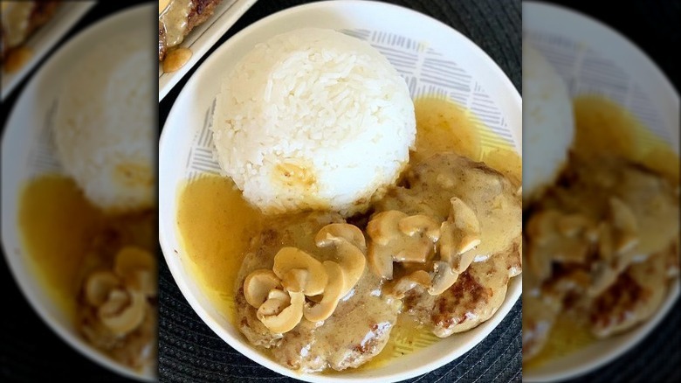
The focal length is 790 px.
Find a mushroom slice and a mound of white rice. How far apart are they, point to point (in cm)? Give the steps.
Mushroom slice: pixel (459, 234), depth ~ 39.9 cm
Mound of white rice: pixel (312, 122), depth ~ 42.7 cm
Gap across the image ~ 9.5 cm
Depth gap = 42.7 - 39.9 = 2.8 cm
Total distance = sqrt(gap across the image**2 + depth gap**2) = sqrt(9.5**2 + 2.8**2) = 9.9 cm
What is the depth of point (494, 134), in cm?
44.4
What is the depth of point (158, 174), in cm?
43.3
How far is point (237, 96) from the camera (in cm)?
43.9
